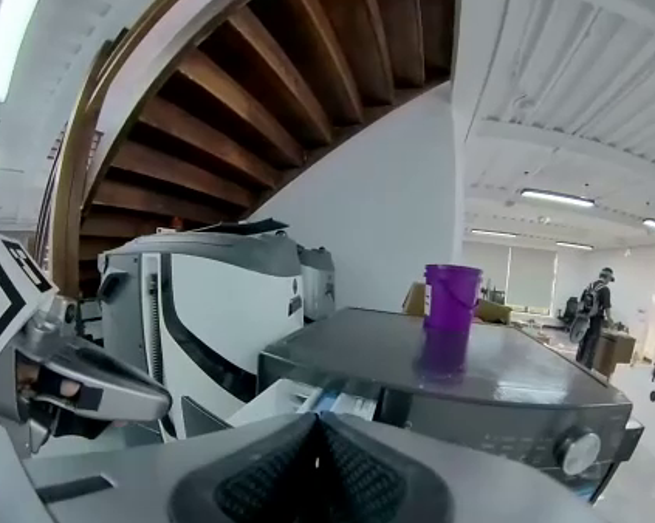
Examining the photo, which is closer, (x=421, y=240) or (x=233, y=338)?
(x=233, y=338)

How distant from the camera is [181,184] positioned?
52.12 inches

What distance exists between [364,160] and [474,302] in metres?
1.448

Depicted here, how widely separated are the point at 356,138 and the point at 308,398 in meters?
1.846

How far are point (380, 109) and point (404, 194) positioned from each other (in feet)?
2.270

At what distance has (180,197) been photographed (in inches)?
60.35

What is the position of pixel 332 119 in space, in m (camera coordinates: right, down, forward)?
(0.036, -1.071, 1.669)

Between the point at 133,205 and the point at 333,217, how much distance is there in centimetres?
136.8

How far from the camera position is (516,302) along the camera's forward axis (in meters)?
4.296

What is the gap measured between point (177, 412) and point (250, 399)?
0.238 m

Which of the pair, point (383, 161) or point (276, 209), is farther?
point (276, 209)

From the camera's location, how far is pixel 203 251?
1.858ft

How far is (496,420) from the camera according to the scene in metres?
0.210

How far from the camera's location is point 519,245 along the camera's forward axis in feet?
14.147

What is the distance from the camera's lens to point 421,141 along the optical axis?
161.6cm

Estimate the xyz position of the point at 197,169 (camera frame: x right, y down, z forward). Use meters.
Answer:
(-0.845, -0.627, 1.407)

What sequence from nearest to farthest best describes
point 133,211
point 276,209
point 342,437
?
point 342,437 < point 133,211 < point 276,209

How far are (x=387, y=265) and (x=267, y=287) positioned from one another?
1.248m

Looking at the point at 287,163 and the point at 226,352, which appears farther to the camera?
the point at 287,163

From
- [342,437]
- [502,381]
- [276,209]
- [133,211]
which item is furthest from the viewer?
[276,209]

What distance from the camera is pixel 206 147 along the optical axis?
3.972ft

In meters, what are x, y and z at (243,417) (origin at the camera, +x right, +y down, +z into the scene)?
(-0.108, 0.195, 0.247)

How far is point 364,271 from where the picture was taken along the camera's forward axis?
5.765 ft
